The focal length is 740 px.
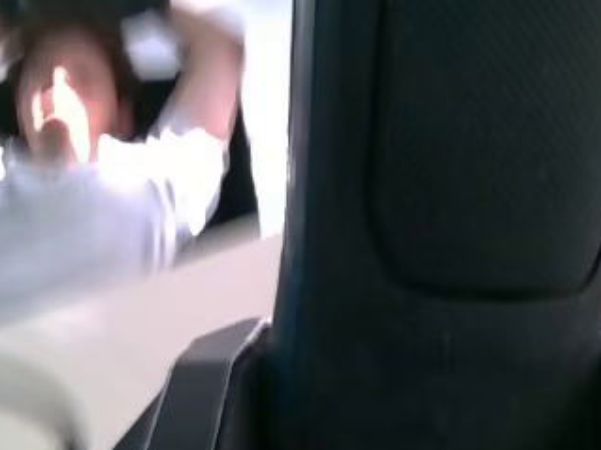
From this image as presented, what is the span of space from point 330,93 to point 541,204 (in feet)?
0.07

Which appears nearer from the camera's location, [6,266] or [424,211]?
[424,211]

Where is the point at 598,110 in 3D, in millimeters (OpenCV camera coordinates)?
(27, -10, 66)

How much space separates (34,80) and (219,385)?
977 mm

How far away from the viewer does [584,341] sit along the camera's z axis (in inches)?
2.80

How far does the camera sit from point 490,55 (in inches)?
2.55

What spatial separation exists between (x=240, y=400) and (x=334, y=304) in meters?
0.01

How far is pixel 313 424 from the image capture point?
74 mm

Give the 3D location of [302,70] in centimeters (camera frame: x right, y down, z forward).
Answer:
(0.0, -1.4, 7.0)

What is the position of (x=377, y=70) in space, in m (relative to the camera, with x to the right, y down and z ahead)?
(0.007, -0.013, 0.065)

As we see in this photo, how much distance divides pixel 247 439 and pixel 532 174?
0.04m

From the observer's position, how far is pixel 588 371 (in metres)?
0.07

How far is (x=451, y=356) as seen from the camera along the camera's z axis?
69 millimetres

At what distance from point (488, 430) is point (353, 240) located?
2.3cm

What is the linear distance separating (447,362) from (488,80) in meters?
0.03

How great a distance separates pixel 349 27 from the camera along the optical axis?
6.5cm

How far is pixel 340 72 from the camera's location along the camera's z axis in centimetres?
6.6

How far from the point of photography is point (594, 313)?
0.07m

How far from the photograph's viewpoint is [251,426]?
0.08 metres
